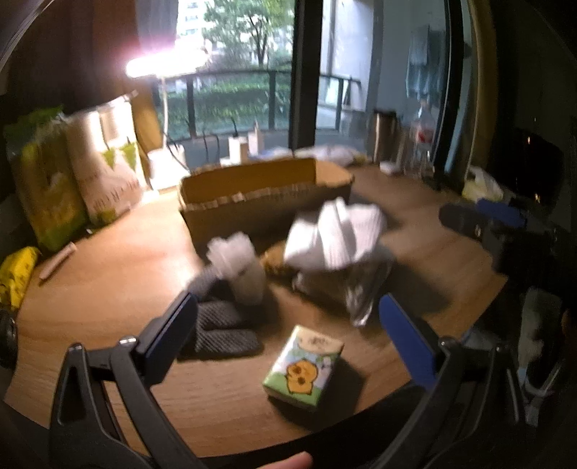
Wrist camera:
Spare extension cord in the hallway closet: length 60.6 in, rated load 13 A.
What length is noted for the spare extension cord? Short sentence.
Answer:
The spare extension cord is noted as 60.6 in long.
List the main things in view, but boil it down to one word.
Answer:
Clutter
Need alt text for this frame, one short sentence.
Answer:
A gripper reaches over a wooden table with assorted items in front of a bright window.
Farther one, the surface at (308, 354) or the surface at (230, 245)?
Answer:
The surface at (230, 245).
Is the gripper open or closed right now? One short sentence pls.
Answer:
The gripper is open.
